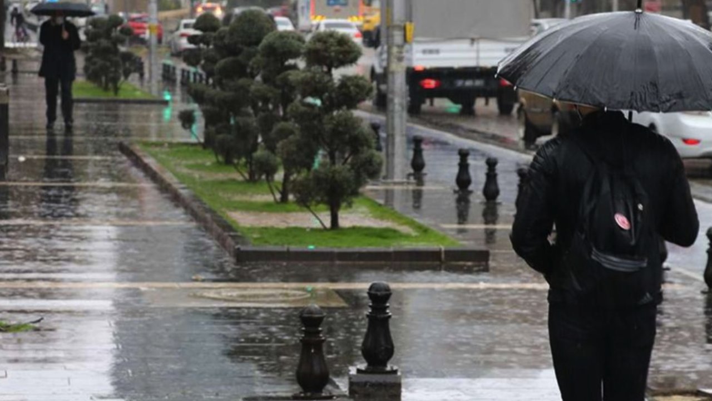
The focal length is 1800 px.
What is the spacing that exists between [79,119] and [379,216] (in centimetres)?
1730

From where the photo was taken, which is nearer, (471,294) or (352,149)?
(471,294)

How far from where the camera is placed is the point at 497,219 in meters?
19.9

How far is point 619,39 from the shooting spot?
6.75m

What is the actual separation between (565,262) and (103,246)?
10.7 meters

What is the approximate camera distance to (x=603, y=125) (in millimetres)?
6711

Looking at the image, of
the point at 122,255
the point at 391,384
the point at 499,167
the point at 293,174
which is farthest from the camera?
the point at 499,167

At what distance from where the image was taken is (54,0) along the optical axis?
40.7m

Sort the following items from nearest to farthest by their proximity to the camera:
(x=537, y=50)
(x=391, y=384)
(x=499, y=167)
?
1. (x=537, y=50)
2. (x=391, y=384)
3. (x=499, y=167)

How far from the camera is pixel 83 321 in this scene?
40.8 ft

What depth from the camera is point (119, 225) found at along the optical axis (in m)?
18.3

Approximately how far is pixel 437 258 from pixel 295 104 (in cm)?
232

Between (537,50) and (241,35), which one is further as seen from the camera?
(241,35)

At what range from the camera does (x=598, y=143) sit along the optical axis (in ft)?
21.7

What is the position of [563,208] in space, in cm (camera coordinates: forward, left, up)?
(661, -76, -3)

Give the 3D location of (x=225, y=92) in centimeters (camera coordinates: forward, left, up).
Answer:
(2288, 167, 137)

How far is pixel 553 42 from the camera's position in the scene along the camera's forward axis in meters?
6.86

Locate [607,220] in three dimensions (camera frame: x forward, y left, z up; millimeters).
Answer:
(6441, -902, -71)

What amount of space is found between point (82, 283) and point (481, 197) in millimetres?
8985

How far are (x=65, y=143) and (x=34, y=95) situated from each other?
50.9 ft

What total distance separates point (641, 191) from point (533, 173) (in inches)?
15.7

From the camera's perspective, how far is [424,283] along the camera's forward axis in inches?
586

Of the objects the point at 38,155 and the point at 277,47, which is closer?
the point at 277,47
